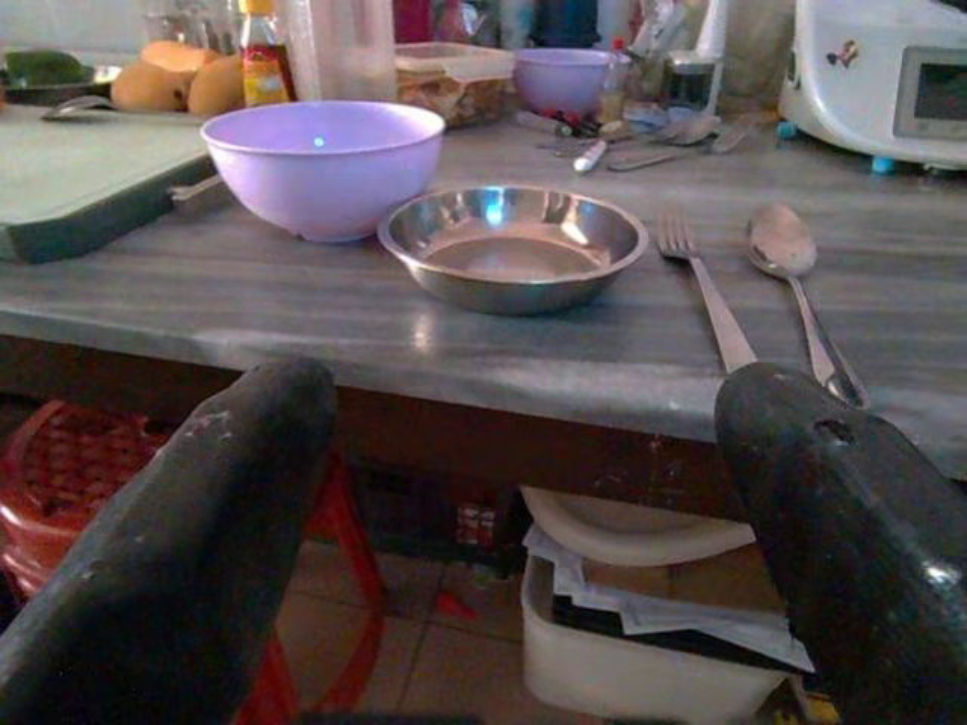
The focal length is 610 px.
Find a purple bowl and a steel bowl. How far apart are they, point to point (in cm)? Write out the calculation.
Purple bowl: pixel (324, 166), depth ~ 31.9 cm
Steel bowl: pixel (499, 249), depth ~ 35.7 cm
Gap in the image plane ~ 10.0 cm
Depth gap = 35.7 - 31.9 = 3.8 cm
Total distance = sqrt(gap in the image plane**2 + depth gap**2) = sqrt(10.0**2 + 3.8**2) = 10.7 cm
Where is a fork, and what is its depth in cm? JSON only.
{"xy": [676, 245], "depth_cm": 37.6}
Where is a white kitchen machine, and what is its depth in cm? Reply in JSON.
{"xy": [874, 86], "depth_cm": 53.8}
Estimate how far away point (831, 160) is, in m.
0.581
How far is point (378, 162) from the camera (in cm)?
32.8
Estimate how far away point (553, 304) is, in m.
0.291
